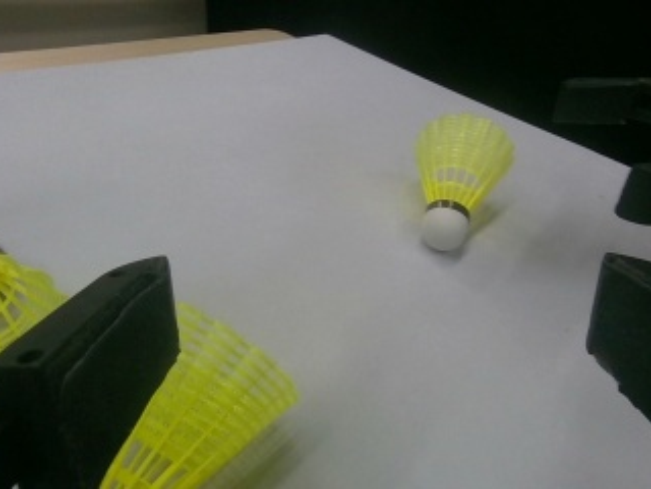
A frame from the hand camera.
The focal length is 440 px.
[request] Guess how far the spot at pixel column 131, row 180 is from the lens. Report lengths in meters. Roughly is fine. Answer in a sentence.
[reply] The distance from the camera to the spot at pixel column 131, row 180 is 0.27 m.
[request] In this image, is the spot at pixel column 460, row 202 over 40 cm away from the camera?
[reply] Nope.
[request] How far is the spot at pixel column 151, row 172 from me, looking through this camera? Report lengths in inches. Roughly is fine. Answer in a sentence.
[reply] Measured from the camera, the spot at pixel column 151, row 172 is 11 in away.
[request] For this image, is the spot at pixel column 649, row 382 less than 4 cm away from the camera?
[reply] Nope.
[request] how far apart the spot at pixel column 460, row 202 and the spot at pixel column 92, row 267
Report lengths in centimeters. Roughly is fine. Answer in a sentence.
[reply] The actual distance between the spot at pixel column 460, row 202 and the spot at pixel column 92, row 267 is close to 20 cm.
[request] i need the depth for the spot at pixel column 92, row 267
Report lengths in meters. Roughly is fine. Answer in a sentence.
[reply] Along the camera's viewing axis, the spot at pixel column 92, row 267 is 0.21 m out.
